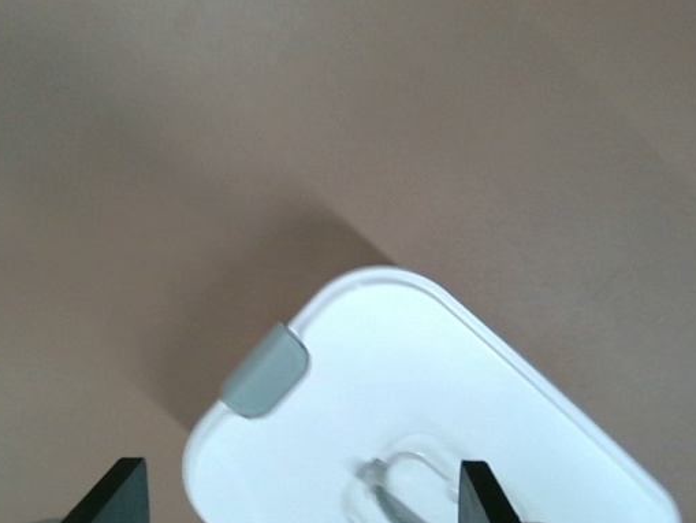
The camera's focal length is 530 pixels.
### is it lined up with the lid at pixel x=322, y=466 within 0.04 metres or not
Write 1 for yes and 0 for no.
0

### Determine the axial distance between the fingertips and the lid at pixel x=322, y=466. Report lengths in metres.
Roughly 0.192 metres.

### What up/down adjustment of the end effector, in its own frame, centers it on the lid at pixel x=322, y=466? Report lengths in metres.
Down: 0.077 metres.

